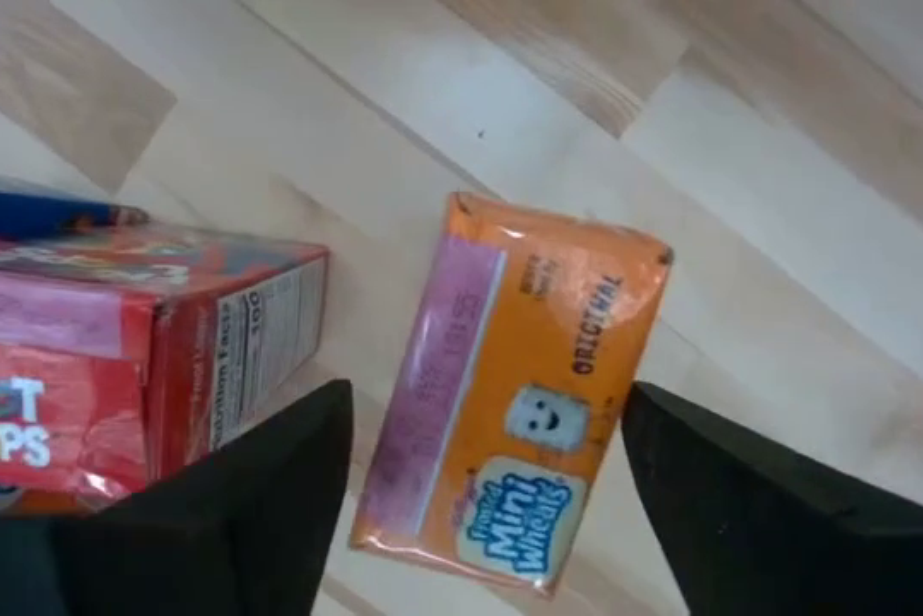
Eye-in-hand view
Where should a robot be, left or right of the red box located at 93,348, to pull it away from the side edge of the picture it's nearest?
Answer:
Right
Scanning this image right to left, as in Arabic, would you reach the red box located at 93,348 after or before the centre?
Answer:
After
